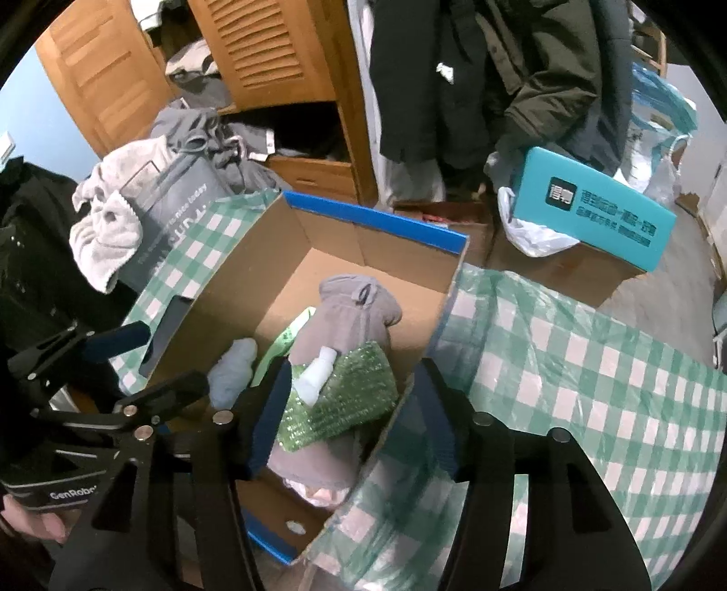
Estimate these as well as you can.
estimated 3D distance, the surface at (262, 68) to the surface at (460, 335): 0.78 m
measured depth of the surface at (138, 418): 0.09 m
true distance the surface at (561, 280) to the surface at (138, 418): 0.69 m
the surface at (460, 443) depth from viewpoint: 0.07 m
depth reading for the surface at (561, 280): 0.49 m
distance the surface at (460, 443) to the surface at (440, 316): 0.14 m
